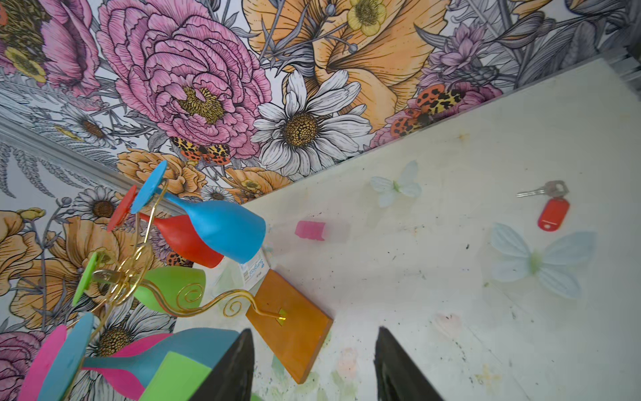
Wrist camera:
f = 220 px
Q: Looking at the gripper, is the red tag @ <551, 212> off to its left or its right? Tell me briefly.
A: Right, that's it.
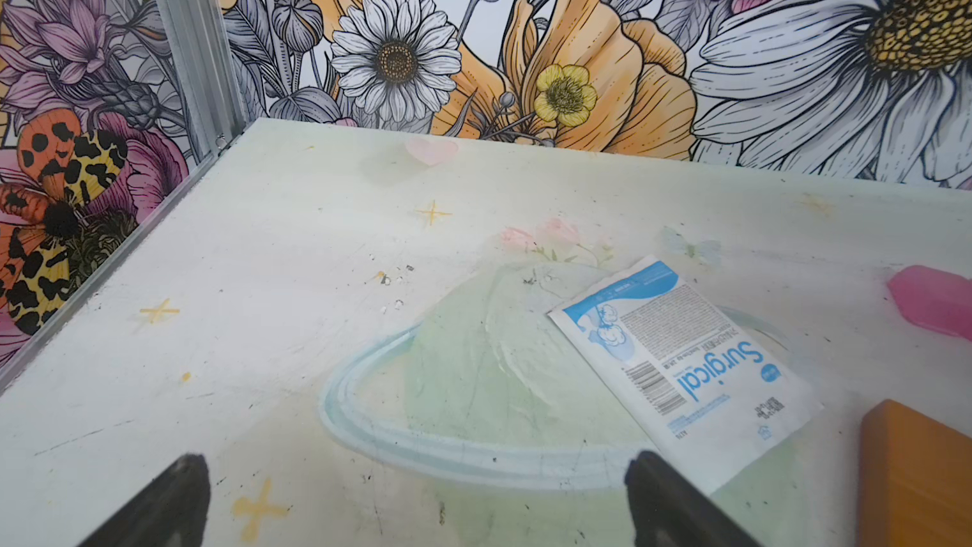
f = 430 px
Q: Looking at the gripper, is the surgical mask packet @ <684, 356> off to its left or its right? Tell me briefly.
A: Right, that's it.
